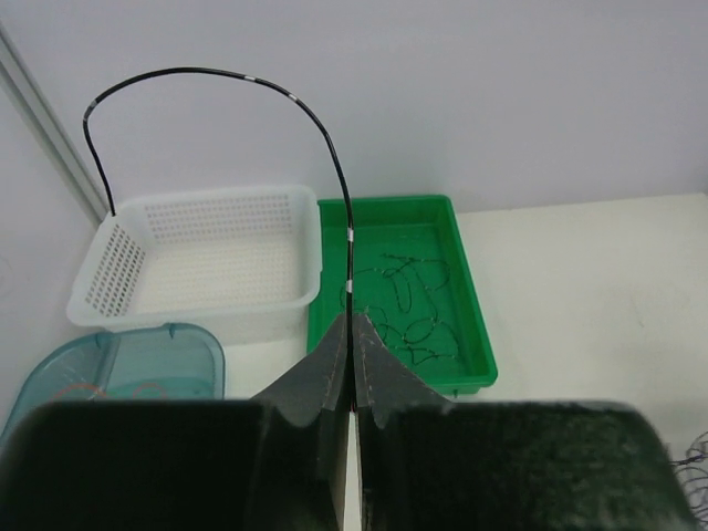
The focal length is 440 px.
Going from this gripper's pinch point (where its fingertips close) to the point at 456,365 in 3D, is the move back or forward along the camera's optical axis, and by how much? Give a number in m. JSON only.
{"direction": "forward", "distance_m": 0.475}

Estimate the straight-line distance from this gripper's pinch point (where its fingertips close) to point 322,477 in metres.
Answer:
0.095

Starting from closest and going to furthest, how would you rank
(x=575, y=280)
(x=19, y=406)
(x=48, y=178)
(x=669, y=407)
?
1. (x=19, y=406)
2. (x=669, y=407)
3. (x=48, y=178)
4. (x=575, y=280)

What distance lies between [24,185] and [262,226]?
348mm

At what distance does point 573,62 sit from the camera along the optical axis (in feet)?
2.114

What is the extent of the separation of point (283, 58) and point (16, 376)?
53.9 centimetres

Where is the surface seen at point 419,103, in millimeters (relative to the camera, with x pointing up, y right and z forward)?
(261, 97, 670)

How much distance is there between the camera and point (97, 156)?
2.166 feet

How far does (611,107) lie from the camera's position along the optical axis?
0.709 metres

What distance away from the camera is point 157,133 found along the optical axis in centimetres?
66.2

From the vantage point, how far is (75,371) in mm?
584

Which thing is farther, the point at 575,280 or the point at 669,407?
the point at 575,280

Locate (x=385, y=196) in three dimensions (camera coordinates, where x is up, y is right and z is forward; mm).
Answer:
(139, 53, 798)

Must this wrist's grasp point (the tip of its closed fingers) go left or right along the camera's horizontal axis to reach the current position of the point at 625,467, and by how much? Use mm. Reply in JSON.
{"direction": "right", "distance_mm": 20}

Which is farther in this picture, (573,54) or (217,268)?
(217,268)

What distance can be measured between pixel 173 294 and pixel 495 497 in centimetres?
76.8

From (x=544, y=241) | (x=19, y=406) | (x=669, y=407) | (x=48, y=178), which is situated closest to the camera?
(x=19, y=406)

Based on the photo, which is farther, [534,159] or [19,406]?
[534,159]

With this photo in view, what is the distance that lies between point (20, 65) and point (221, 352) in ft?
1.522

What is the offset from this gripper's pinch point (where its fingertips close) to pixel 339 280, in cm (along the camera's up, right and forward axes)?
(0.3, -2.8, 58.9)

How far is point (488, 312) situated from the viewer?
69.0 cm

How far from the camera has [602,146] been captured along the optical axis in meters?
0.764

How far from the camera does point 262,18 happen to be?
1.836 ft

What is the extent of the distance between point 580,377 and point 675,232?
0.395 m

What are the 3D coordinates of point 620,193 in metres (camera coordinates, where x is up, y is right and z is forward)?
(0.157, 0.520, 0.850)

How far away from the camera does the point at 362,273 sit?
0.746m

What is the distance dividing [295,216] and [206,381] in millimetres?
312
